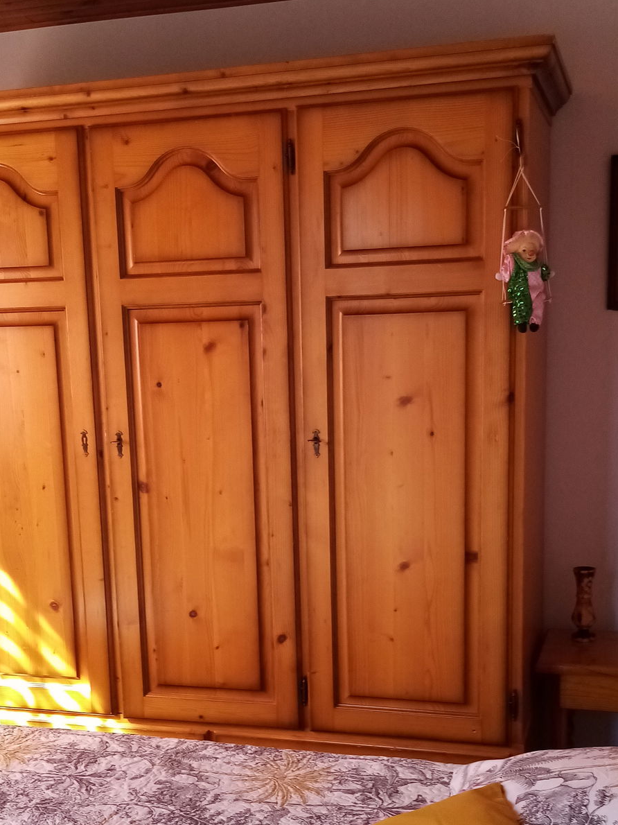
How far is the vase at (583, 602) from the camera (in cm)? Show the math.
Opposite edges: (584, 565), (583, 639)
Real size ~ 20.1 cm
Apparent size = sqrt((584 - 583)**2 + (639 - 565)**2) = 74 px
Focal length ~ 1110 px
Depth = focal length * real size / apparent size = 1110 * 20.1 / 74 = 301.5 cm
